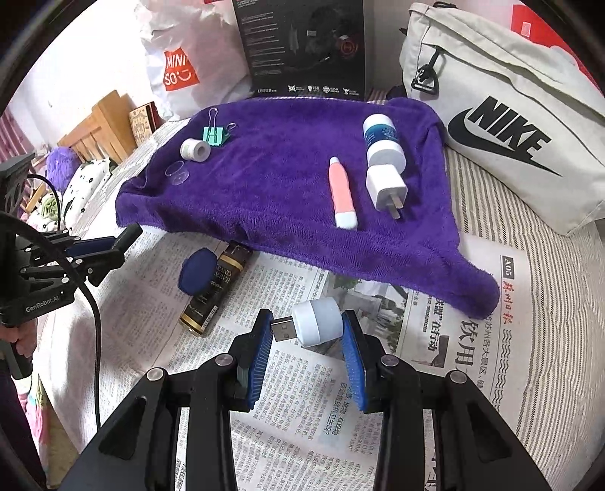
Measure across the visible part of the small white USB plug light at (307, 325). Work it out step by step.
True size ≈ 2.2 cm
Edge pixels: (300, 303), (314, 345)
Apparent size = sqrt((314 - 300)^2 + (345 - 303)^2) = 44 px
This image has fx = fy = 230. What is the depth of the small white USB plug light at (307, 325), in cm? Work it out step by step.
Depth = focal length * true size / apparent size = 230 * 2.2 / 44 = 11.5 cm
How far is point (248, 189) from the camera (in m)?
0.216
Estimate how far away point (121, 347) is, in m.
0.144
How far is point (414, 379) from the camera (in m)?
0.066
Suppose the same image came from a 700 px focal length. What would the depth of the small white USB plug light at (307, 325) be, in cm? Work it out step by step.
Depth = focal length * true size / apparent size = 700 * 2.2 / 44 = 35.0 cm
